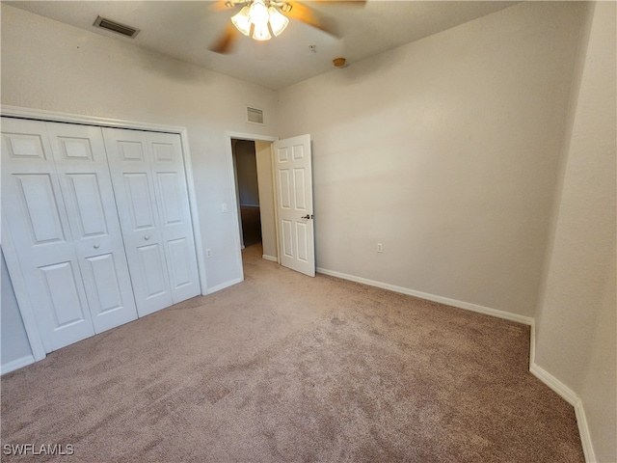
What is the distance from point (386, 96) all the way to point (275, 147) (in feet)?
5.65

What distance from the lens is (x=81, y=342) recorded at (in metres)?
2.26

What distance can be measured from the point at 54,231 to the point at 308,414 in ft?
8.14

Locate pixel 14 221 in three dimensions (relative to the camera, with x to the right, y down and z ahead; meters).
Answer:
(-2.25, -0.08, 1.90)

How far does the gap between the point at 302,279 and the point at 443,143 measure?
2389 millimetres

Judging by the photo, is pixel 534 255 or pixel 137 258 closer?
pixel 534 255

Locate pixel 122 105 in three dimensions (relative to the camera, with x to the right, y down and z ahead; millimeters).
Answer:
(-1746, -1184, 2338)

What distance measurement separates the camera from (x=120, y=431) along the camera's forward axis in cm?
143

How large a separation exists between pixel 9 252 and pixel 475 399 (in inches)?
136

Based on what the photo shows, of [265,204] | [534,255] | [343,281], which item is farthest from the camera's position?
[265,204]

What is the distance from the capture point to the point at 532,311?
227 cm

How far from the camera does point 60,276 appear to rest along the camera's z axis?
2.14 m

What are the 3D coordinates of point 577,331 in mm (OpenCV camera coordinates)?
(1590, 589, 1466)

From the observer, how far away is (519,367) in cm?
180

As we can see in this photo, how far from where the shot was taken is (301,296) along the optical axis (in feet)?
9.93

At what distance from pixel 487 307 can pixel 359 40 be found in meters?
2.90

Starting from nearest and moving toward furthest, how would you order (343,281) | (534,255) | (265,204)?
(534,255)
(343,281)
(265,204)

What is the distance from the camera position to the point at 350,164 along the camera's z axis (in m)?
3.13

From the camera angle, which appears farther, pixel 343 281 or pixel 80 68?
pixel 343 281

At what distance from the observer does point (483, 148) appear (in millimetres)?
2264

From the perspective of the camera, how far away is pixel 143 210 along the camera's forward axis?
2.59 m

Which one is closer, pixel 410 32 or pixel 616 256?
pixel 616 256

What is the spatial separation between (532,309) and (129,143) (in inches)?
162
